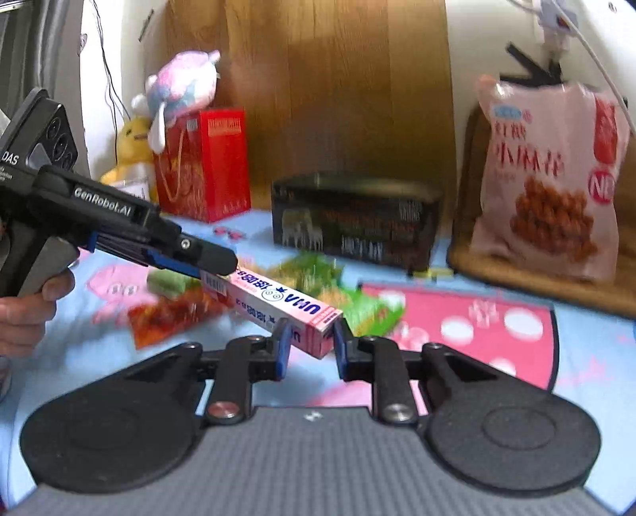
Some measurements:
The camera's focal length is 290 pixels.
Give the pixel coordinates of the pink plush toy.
(181, 85)
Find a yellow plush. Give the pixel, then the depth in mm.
(129, 149), 518 millimeters
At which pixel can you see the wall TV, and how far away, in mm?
There isn't a wall TV in this view.
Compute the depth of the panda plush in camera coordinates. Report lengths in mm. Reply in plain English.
This photo doesn't show any panda plush.
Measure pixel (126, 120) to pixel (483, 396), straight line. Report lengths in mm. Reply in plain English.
About 1021 millimeters apart.
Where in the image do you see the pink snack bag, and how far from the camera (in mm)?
(553, 179), 242 millimeters
